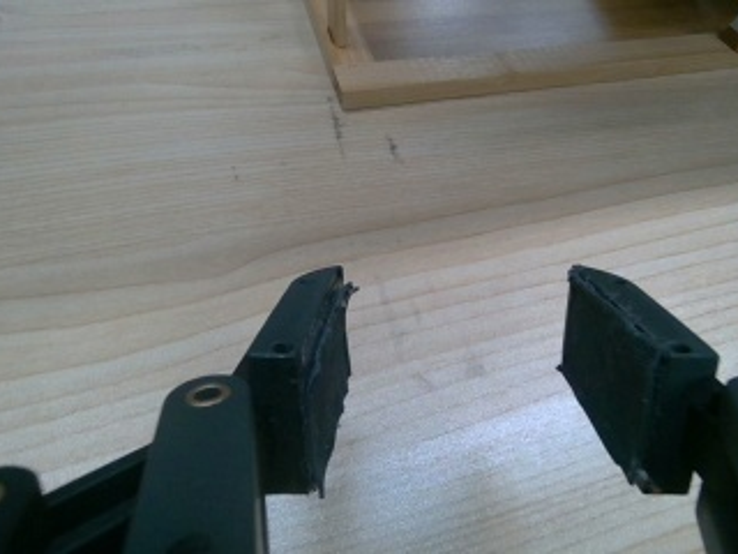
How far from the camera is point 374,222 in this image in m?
0.184

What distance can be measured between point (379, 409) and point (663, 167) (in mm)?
163

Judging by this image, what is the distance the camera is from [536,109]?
0.227 m

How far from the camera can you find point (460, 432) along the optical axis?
0.139 metres

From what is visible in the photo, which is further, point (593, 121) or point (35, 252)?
point (593, 121)

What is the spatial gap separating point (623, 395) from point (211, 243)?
5.56 inches

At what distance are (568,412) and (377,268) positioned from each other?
7.6cm

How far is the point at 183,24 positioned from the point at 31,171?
0.379 feet

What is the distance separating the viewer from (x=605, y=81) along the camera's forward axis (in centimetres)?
24.2

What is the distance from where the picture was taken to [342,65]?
224 mm

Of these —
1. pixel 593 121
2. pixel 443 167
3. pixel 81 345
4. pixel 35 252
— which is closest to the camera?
pixel 81 345

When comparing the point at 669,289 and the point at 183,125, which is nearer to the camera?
the point at 669,289

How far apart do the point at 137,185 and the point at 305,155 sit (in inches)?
2.52

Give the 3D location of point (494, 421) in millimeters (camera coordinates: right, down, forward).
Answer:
(36, 41, 141)

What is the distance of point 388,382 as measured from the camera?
5.81 inches

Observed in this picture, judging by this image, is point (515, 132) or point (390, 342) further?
point (515, 132)

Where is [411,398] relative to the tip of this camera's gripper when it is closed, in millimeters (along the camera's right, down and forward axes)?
(-5, 28, 32)

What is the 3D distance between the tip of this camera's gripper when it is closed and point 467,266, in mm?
64

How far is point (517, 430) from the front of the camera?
139 mm

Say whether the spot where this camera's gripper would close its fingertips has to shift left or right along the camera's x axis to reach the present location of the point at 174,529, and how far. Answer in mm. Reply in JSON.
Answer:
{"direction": "left", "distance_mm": 36}

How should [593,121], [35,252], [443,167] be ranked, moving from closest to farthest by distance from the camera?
1. [35,252]
2. [443,167]
3. [593,121]

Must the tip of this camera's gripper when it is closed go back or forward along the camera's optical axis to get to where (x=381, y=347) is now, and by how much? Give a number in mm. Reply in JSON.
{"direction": "forward", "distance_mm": 42}

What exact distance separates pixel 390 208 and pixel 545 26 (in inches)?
6.28

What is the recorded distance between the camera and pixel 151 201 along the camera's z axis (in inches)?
7.43

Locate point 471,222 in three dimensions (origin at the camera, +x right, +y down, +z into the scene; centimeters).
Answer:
(3.9, -2.0, 18.5)

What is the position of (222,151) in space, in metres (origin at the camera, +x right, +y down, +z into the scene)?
(-0.058, -0.051, 0.206)

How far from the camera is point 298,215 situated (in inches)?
7.32
